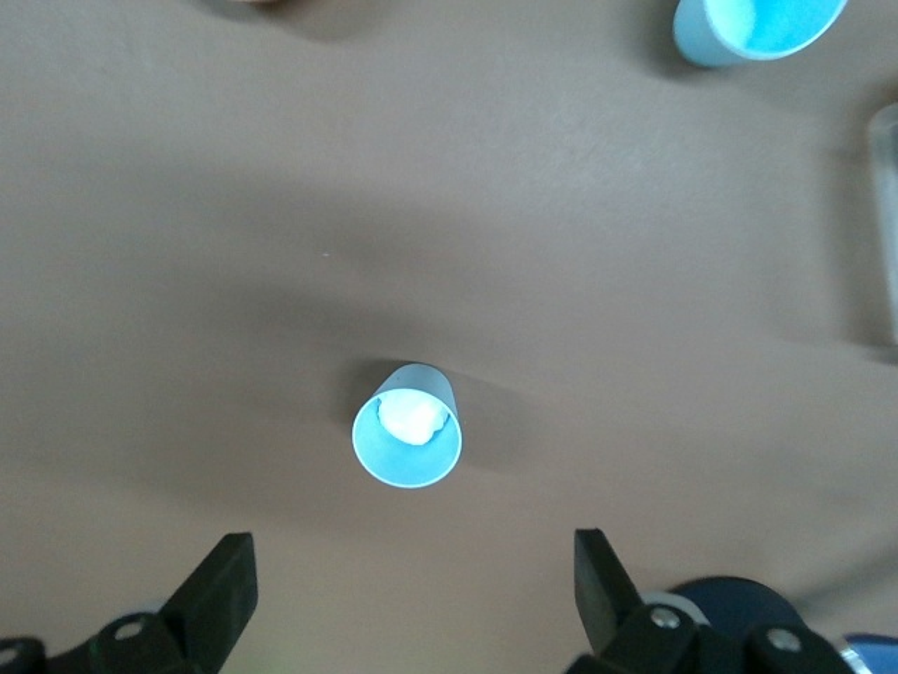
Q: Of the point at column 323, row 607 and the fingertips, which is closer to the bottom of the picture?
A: the point at column 323, row 607
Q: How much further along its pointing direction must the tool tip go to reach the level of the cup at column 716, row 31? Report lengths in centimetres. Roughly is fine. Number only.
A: 16
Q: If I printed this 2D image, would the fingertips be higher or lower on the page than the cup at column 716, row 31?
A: lower
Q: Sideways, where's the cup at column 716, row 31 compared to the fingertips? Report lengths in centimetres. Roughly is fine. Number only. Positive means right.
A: 16
